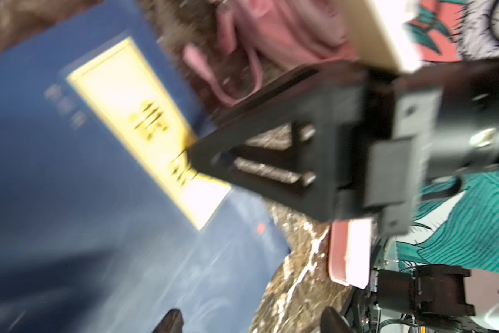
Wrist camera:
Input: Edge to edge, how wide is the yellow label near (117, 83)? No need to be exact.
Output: Looks like 0.03 m.
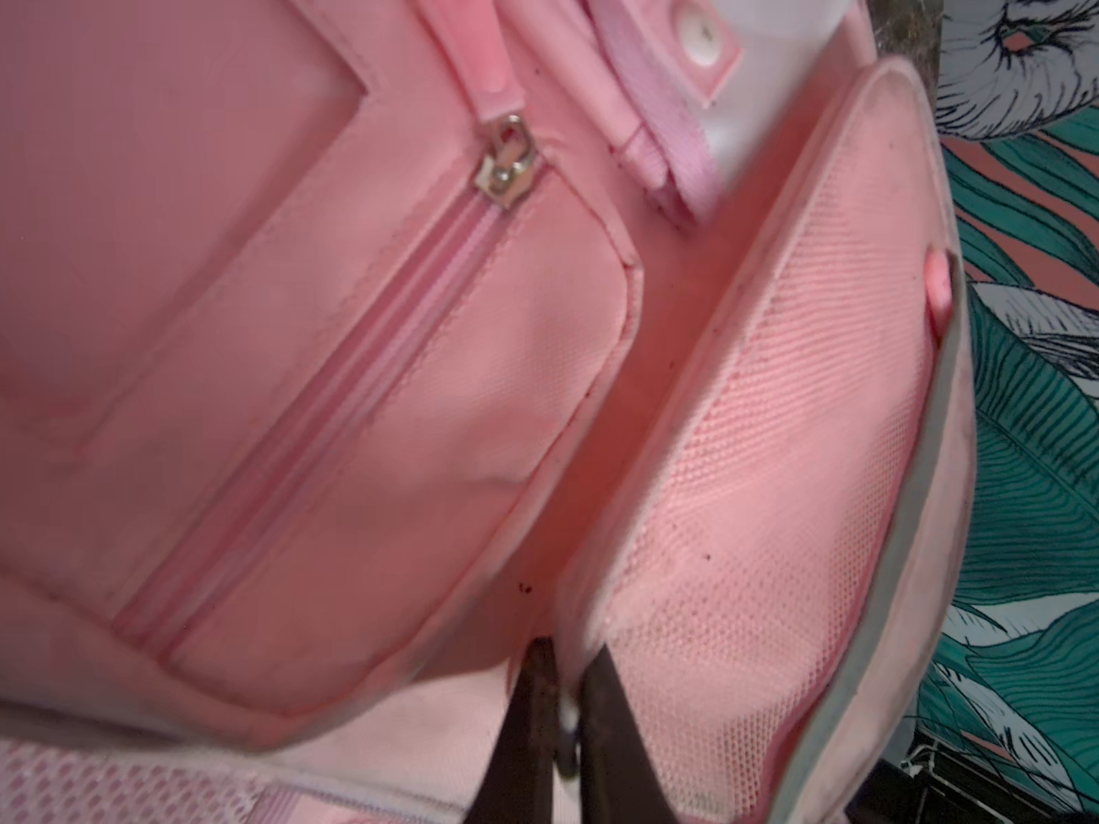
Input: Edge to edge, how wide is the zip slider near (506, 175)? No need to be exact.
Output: Looks like 0.01 m.
